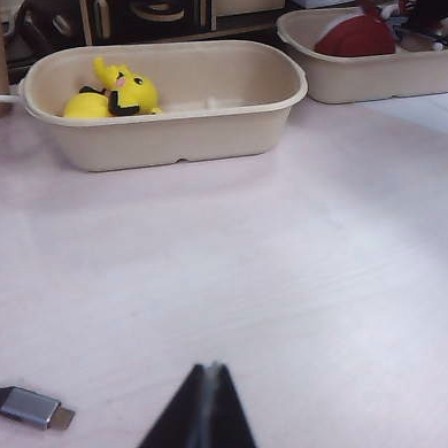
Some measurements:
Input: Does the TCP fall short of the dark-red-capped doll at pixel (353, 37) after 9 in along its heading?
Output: Yes.
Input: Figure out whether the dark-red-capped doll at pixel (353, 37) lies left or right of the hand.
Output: Right.
